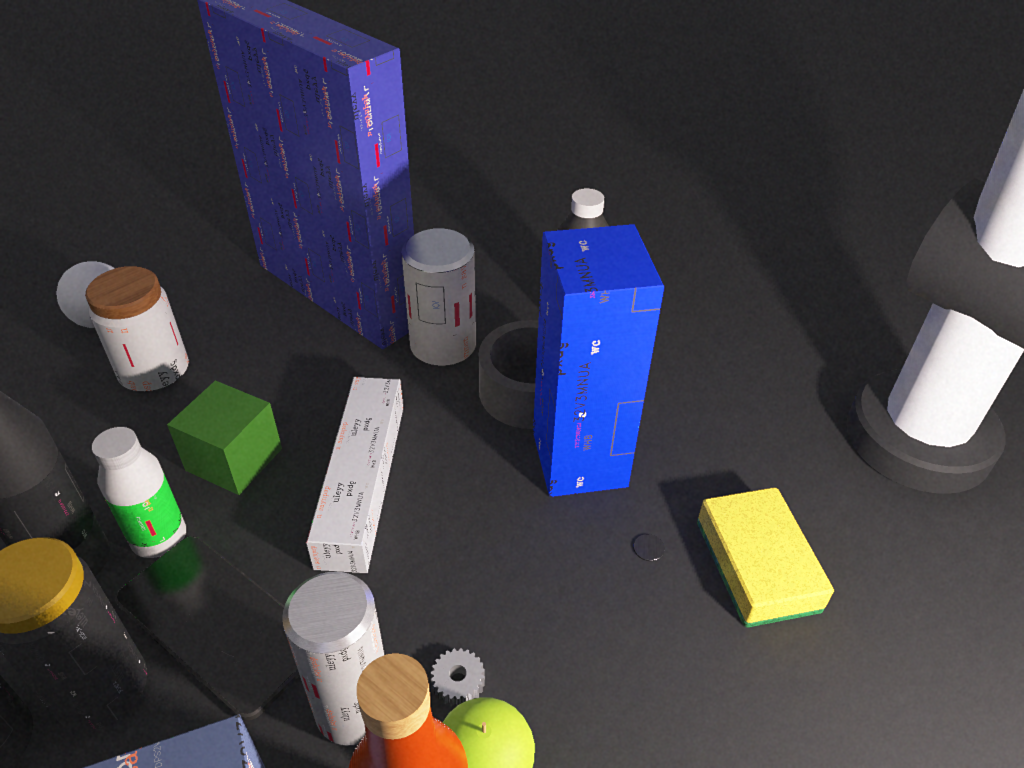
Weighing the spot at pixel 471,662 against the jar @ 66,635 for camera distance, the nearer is the jar @ 66,635.
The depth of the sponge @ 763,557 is 64 centimetres.
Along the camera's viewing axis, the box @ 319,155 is 74 centimetres out.
